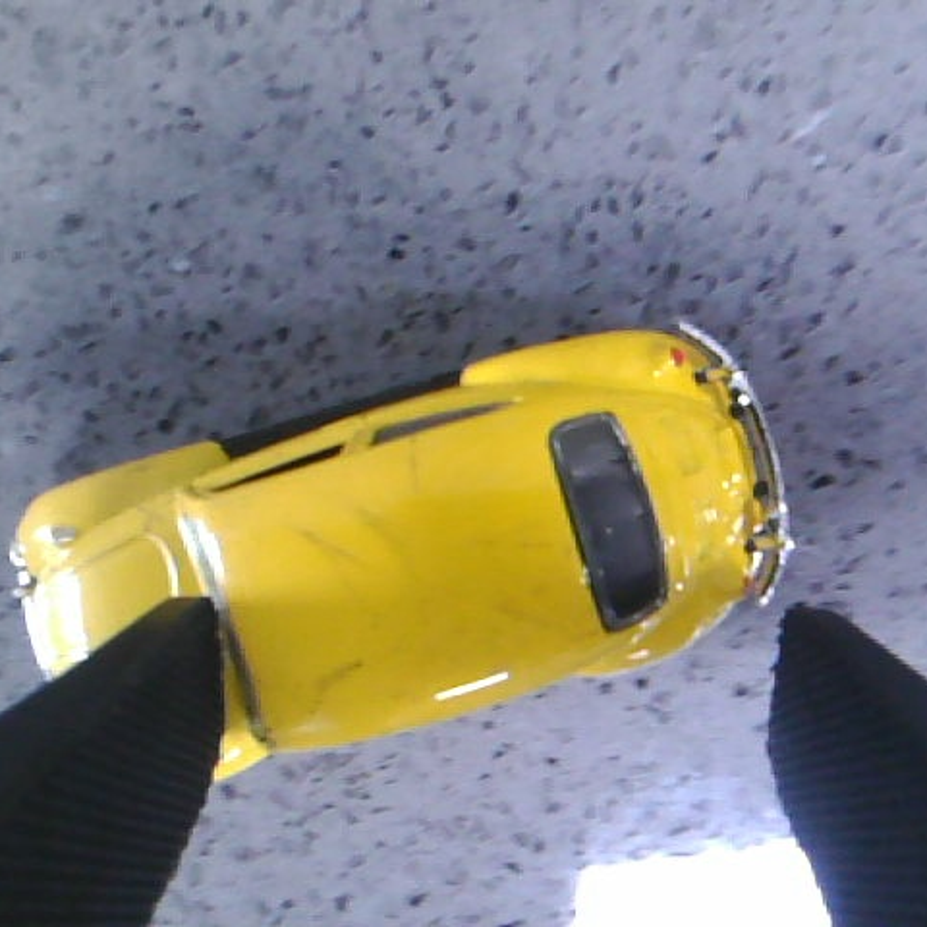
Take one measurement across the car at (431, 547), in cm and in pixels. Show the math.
Actual span: about 9.8 cm
Endpoints: (35, 652), (775, 456)
Span in the image = sqrt((775 - 35)^2 + (652 - 456)^2) = 766 px
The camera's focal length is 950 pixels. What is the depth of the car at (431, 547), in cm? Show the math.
Depth = focal length * actual span / span in the image = 950 * 9.8 / 766 = 12.2 cm
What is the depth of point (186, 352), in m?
0.15
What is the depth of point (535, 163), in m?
0.14
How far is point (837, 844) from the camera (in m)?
0.10
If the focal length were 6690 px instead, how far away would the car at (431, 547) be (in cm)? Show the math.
Depth = focal length * actual span / span in the image = 6690 * 9.8 / 766 = 85.6 cm
